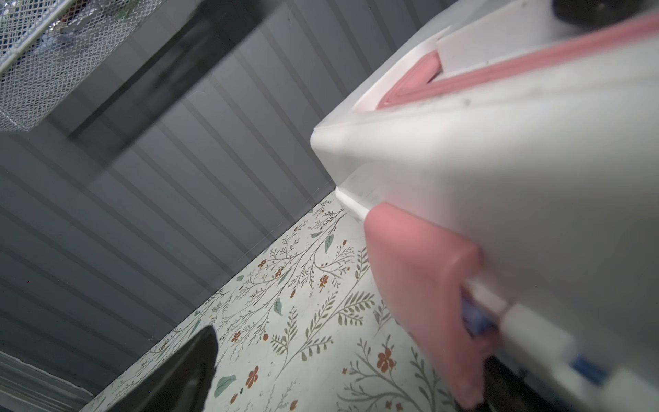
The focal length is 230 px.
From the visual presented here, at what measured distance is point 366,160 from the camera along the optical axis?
0.085 meters

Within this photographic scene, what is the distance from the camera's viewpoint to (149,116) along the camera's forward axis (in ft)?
1.245

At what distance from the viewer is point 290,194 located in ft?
1.538

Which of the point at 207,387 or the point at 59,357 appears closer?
the point at 207,387

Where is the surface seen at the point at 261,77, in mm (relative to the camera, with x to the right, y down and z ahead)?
(-117, -204, 392)

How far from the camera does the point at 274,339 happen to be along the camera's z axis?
241 mm

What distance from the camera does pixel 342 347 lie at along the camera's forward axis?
0.594 feet

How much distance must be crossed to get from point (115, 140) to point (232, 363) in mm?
382

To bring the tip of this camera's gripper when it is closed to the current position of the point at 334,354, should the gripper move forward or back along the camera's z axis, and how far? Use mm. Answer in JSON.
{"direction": "forward", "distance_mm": 88}

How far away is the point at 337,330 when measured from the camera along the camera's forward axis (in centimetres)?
19.6

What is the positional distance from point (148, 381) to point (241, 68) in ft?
1.380

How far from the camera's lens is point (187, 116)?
0.390m

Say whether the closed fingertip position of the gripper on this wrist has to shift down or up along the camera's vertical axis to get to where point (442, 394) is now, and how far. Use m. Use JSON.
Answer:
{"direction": "down", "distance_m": 0.042}

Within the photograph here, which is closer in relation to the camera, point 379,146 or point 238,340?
point 379,146

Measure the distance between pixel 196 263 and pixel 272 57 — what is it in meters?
0.397

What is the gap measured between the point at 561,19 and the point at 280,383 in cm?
25.4

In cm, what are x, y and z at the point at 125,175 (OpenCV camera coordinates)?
(-35.4, -5.0, 40.0)

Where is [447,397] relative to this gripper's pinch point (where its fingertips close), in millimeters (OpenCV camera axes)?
(61, 42, 25)

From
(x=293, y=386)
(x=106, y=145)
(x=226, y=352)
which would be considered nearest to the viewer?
(x=293, y=386)

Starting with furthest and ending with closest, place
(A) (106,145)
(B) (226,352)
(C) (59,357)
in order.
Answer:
(C) (59,357) → (A) (106,145) → (B) (226,352)

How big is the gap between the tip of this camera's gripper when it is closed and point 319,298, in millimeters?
153

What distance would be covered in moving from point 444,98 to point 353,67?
0.413 m

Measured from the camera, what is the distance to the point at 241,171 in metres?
0.435

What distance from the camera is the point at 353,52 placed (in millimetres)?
407

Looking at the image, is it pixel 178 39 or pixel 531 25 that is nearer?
pixel 531 25

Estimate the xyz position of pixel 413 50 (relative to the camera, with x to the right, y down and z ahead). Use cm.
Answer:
(4.9, -8.6, 13.6)

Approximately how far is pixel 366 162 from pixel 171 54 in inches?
16.95
